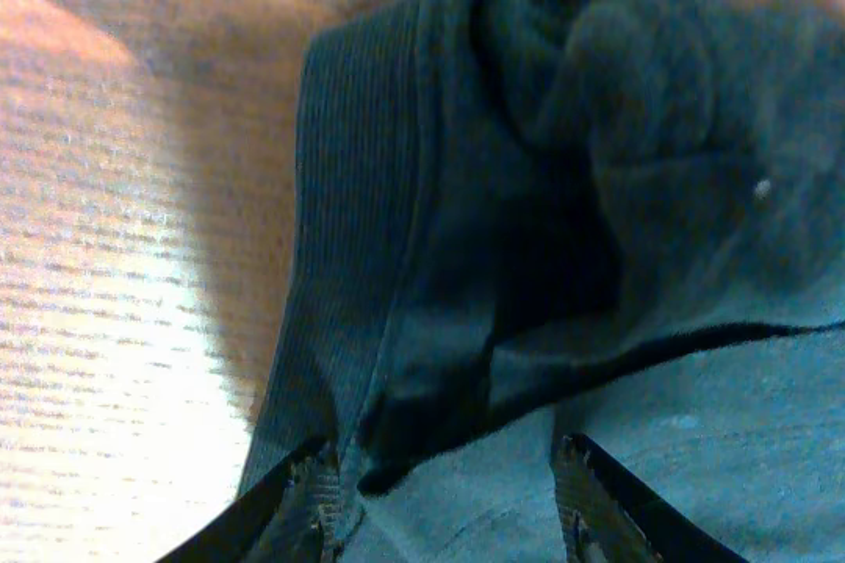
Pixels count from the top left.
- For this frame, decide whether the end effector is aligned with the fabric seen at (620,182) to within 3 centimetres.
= No.
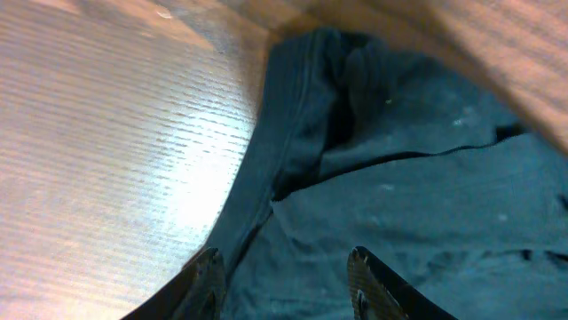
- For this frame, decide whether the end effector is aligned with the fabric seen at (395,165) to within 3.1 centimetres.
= No.
